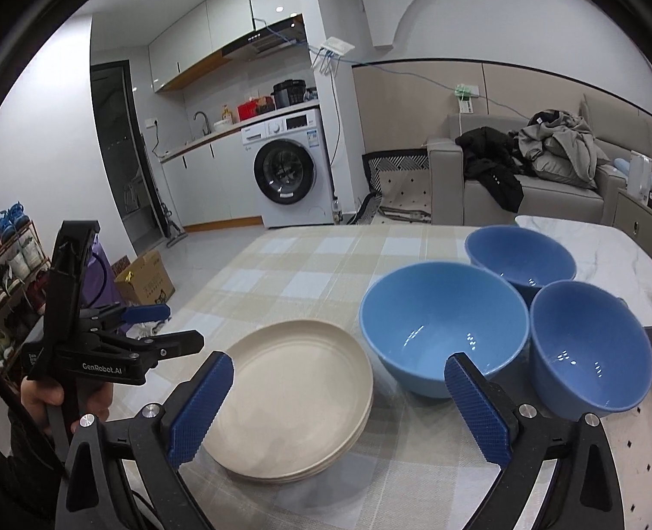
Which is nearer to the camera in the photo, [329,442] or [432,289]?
[329,442]

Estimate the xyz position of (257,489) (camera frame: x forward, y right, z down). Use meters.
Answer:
(0.171, -0.066, 0.204)

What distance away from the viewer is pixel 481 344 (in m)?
0.239

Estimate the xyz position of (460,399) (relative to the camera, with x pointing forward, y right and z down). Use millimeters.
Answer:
(84, 53, 52)

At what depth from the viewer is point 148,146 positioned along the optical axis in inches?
78.94

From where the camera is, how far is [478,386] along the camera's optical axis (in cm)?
7.4

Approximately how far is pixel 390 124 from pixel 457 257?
5.844 feet

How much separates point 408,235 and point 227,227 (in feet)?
6.866

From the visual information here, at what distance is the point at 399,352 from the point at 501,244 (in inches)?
9.51

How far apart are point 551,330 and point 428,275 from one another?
159 mm

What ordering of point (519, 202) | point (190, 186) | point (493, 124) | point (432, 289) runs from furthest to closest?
point (190, 186), point (493, 124), point (519, 202), point (432, 289)

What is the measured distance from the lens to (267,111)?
181.5 cm

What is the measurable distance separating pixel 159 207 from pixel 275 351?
2617mm

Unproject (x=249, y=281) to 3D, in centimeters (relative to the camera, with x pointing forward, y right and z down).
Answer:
(49.9, -14.8, 3.1)

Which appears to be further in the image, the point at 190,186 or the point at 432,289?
the point at 190,186

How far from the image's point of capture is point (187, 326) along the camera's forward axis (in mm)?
417

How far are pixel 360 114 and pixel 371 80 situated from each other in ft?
1.017

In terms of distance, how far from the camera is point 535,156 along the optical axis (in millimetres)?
1130

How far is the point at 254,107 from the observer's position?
6.322 feet

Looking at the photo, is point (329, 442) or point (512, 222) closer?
point (329, 442)

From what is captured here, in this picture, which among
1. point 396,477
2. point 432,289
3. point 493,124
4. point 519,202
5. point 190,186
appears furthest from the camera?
point 190,186

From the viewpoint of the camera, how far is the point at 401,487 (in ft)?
0.514

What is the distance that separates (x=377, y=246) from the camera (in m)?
0.518
